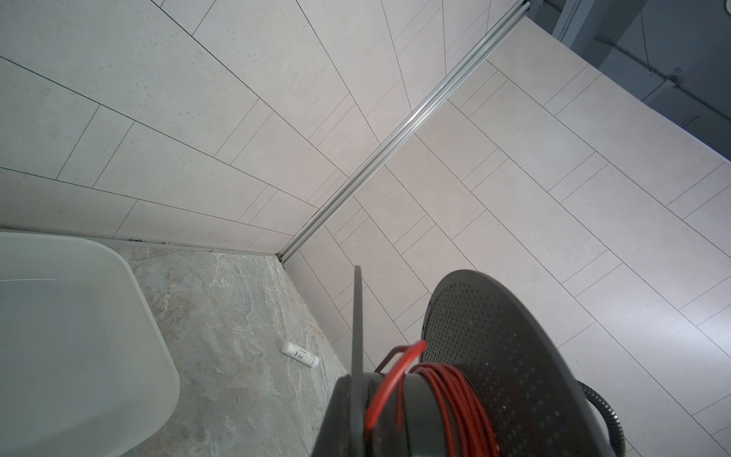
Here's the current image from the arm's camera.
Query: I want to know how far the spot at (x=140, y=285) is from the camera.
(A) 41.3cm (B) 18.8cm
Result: A
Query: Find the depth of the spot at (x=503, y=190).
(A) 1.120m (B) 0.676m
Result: B
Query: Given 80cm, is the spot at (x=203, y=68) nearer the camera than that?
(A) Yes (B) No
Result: A
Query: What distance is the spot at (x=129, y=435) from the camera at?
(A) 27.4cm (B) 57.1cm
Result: A
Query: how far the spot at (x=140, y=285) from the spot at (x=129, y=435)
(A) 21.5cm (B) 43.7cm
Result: A
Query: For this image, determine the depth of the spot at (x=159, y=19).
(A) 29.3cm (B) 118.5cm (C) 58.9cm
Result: A
